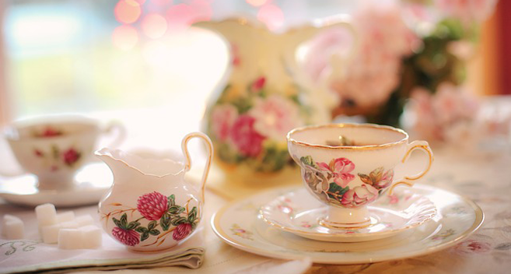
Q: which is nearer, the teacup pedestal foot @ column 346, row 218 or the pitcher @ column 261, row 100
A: The teacup pedestal foot.
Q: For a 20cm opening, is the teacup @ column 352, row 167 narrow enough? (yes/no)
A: Yes.
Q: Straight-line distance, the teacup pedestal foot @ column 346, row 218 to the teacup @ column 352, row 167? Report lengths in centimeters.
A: Approximately 4.5cm.
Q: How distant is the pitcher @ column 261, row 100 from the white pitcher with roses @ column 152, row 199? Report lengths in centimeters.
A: Approximately 24.0cm.
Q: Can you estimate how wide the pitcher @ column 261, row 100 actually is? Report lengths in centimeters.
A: Approximately 15.0cm.
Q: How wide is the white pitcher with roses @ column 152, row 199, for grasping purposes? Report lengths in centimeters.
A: Approximately 8.5cm.
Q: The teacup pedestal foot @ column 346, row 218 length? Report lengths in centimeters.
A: Approximately 4.0cm.
